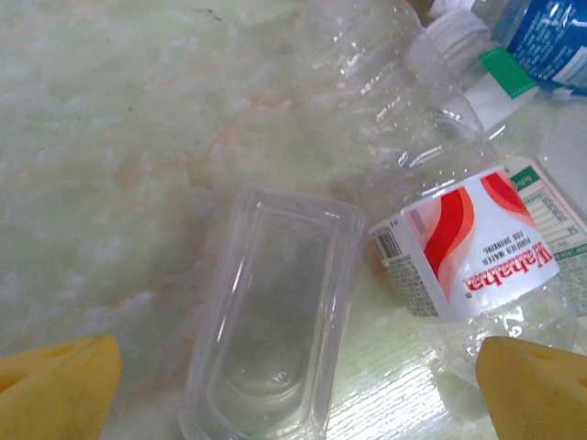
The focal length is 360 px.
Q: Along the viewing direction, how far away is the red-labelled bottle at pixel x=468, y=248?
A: 0.137 m
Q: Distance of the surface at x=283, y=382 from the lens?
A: 0.182 m
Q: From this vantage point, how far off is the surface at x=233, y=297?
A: 0.188 m
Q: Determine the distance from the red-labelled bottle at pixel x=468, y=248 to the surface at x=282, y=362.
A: 0.106 m
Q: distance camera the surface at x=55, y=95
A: 0.203 m
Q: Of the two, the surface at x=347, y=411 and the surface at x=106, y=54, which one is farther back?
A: The surface at x=106, y=54
